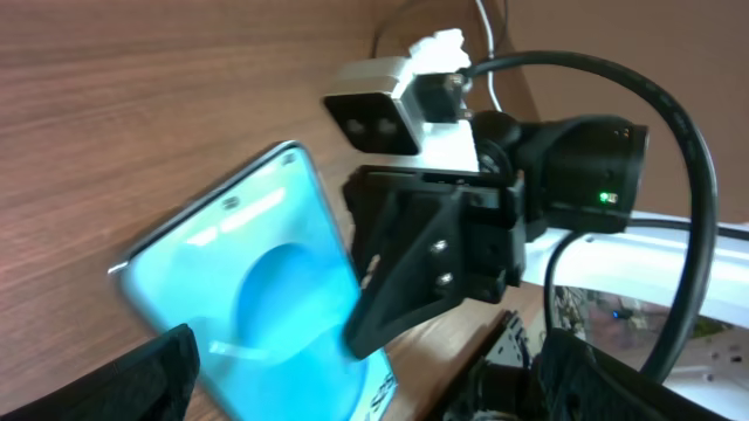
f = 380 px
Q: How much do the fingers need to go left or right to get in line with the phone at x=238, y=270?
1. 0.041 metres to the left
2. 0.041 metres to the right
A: 1. 0.041 metres to the left
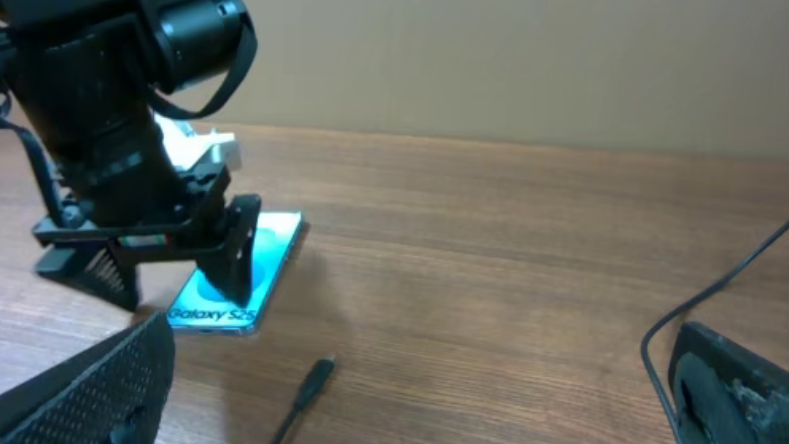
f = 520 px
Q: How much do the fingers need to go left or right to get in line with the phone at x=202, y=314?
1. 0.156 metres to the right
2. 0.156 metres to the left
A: 2. 0.156 metres to the left
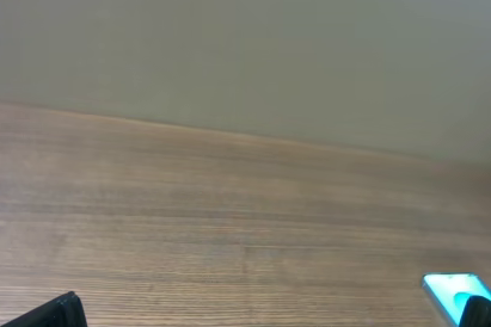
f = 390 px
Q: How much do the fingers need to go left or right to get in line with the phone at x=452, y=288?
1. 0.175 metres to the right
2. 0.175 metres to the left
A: 1. 0.175 metres to the right
